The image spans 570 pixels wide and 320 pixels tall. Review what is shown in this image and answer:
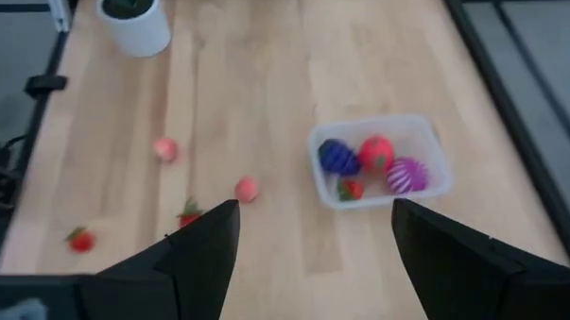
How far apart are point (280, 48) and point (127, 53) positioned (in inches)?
10.40

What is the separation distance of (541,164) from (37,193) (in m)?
0.714

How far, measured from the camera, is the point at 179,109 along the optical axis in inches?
18.90

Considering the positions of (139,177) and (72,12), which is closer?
(139,177)

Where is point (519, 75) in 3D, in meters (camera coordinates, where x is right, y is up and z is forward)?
(1.349, 0.485, 1.738)

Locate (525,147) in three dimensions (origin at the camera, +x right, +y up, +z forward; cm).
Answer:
(36.2, 1.9, 45.5)

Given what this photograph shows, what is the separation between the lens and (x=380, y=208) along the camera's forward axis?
1.387 ft

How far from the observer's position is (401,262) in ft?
1.284

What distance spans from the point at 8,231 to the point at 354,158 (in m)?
0.458

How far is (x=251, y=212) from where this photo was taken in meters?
0.413

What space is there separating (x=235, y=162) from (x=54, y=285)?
16.24 inches

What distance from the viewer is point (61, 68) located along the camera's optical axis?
0.506 m

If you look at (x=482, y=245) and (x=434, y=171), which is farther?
(x=434, y=171)

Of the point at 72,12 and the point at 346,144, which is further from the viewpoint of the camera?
the point at 72,12

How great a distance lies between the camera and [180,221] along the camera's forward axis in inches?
14.97

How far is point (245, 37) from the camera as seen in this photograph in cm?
55.5

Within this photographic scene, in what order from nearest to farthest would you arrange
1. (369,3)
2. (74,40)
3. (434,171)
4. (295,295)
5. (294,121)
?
1. (295,295)
2. (434,171)
3. (294,121)
4. (74,40)
5. (369,3)

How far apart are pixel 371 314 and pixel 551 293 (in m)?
0.361

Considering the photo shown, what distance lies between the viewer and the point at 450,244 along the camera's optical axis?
7.3cm

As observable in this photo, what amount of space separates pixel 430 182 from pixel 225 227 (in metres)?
0.371

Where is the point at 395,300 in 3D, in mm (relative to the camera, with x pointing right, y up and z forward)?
(135, -172, 372)

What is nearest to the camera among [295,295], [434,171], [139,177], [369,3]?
[295,295]

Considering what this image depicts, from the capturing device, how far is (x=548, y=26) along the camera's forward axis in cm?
192.9
